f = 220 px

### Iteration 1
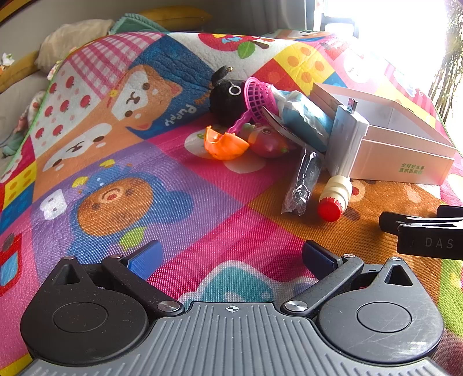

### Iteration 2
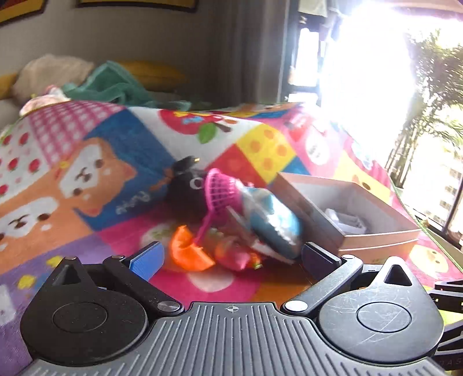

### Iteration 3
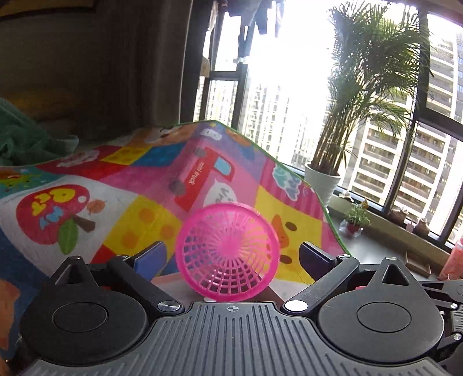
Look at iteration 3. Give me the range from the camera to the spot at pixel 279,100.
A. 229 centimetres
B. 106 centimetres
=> A
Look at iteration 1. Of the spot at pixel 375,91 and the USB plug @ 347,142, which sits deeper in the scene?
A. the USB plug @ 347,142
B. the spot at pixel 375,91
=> B
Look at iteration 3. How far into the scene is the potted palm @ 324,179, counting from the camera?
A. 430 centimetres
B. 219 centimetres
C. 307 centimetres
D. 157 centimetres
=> D
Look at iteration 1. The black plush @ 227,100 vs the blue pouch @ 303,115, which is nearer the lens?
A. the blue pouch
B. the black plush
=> A
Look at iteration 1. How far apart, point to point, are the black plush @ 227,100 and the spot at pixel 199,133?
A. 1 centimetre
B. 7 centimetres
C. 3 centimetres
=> B
